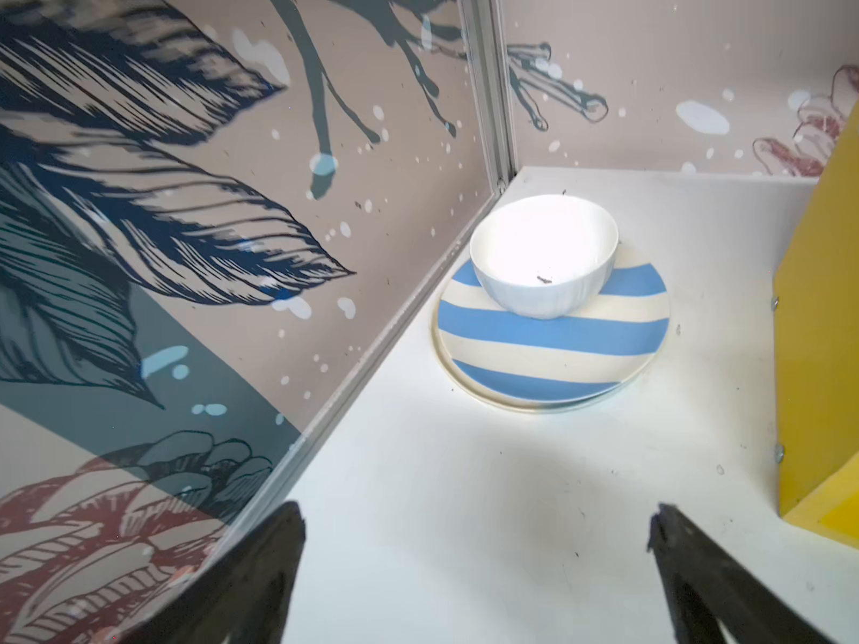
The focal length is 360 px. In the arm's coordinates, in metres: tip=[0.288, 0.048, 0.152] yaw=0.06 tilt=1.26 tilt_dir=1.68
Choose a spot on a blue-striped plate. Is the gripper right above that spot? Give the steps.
Blue-striped plate: pixel (552, 334)
Where the gripper would land: (527, 615)
Error right in the image ~ 0.040 m
Error up in the image ~ 0.177 m
Image right, in the arm's axes = (cos(yaw), sin(yaw)) = (cos(0.06), sin(0.06)) = (0.998, 0.060)
Image up, in the arm's axes = (-sin(yaw), cos(yaw)) = (-0.060, 0.998)
Move = error right * image right + error up * image up = 0.040 * (0.998, 0.060) + 0.177 * (-0.060, 0.998) = (0.029, 0.179) m
Goal = tip + move = (0.288, 0.048) + (0.029, 0.179) = (0.317, 0.227) m
Distance to move = sqrt(0.029**2 + 0.179**2) = 0.181 m
Lined up (within 0.02 m)? 0.181 >= 0.02, so no
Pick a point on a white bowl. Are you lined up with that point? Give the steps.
White bowl: pixel (542, 256)
Where the gripper would land: (527, 615)
Error right in the image ~ 0.042 m
Error up in the image ~ 0.251 m
Image right, in the arm's axes = (cos(yaw), sin(yaw)) = (cos(0.06), sin(0.06)) = (0.998, 0.060)
Image up, in the arm's axes = (-sin(yaw), cos(yaw)) = (-0.060, 0.998)
Move = error right * image right + error up * image up = 0.042 * (0.998, 0.060) + 0.251 * (-0.060, 0.998) = (0.027, 0.253) m
Goal = tip + move = (0.288, 0.048) + (0.027, 0.253) = (0.315, 0.301) m
Distance to move = sqrt(0.027**2 + 0.253**2) = 0.254 m
Lined up (within 0.02 m)? 0.254 >= 0.02, so no
